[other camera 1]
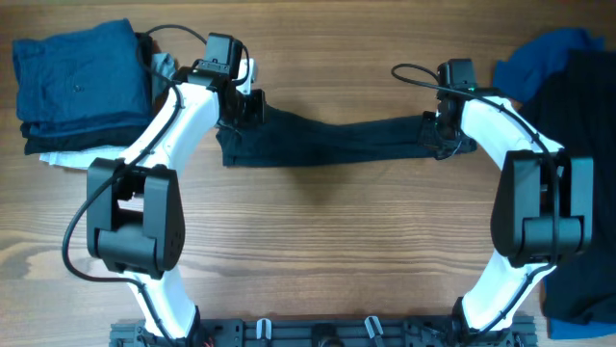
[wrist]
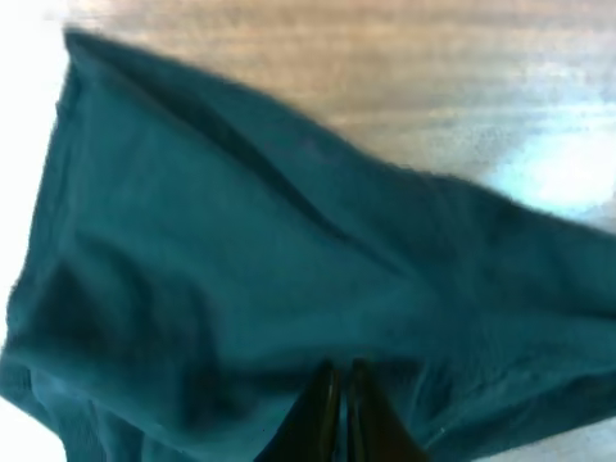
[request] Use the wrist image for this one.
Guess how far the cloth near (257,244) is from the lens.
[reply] 14.9 cm
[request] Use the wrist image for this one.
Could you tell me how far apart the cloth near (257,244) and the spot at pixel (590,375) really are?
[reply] 16.6 cm
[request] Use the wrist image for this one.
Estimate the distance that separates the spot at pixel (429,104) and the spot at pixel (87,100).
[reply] 11.5 cm
